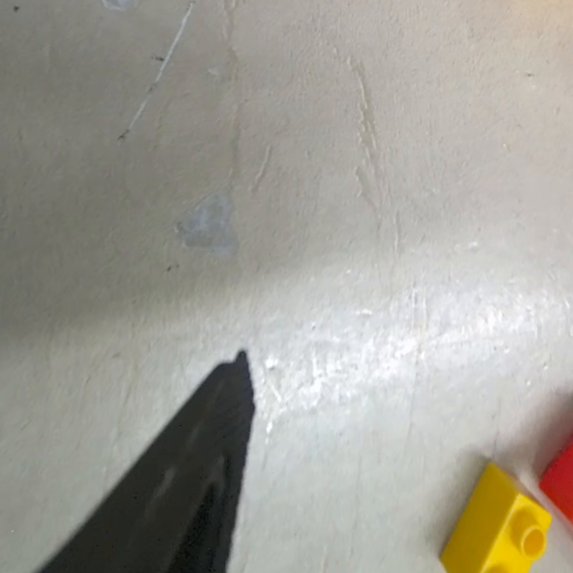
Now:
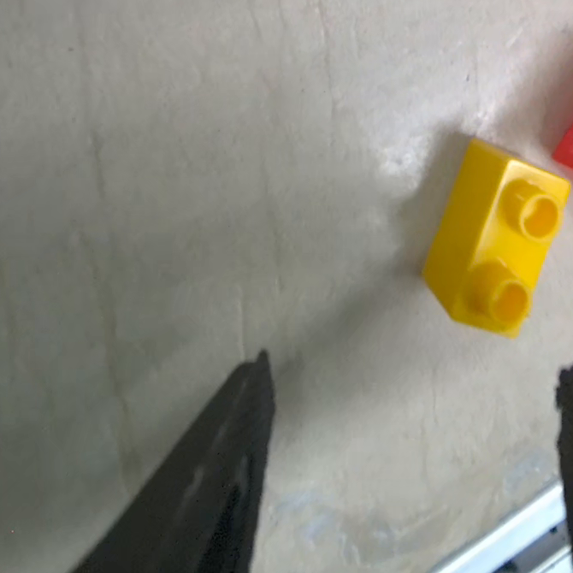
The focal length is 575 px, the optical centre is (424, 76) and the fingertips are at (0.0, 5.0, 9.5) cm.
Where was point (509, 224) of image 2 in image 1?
[513, 542]
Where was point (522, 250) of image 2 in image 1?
[519, 563]
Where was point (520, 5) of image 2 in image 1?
[532, 372]
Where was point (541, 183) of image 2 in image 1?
[536, 515]
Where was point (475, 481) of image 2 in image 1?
out of view
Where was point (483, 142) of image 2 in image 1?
[497, 465]
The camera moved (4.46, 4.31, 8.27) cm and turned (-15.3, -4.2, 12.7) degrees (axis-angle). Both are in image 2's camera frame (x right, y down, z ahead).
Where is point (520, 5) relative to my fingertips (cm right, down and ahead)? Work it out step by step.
Match in image 1: (532, 372)
Lens distortion: small, but non-square pixels can throw off triangulation
Depth ≈ 12.6 cm
Right of the camera = (x − centre x) × depth / focal length = (520 − 424) × 12.6 / 575 = 2.1 cm
Down from the camera = (y − centre y) × depth / focal length = (5 − 76) × 12.6 / 575 = -1.6 cm
From the fingertips = (right, down, depth) − fingertips = (2.1, -1.6, 12.6) − (0.0, 5.0, 9.5) = (2.1, -6.6, 3.1) cm
Between the fingers? no
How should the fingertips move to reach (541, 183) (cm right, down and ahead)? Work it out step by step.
Match in image 1: (536, 515)
Lens distortion: small, but non-square pixels can throw off triangulation
Depth ≈ 11.3 cm
Right of the camera = (x − centre x) × depth / focal length = (541 − 424) × 11.3 / 575 = 2.3 cm
Down from the camera = (y − centre y) × depth / focal length = (183 − 76) × 11.3 / 575 = 2.1 cm
From the fingertips = (right, down, depth) − fingertips = (2.3, 2.1, 11.3) − (0.0, 5.0, 9.5) = (2.3, -2.9, 1.8) cm
Between the fingers? no
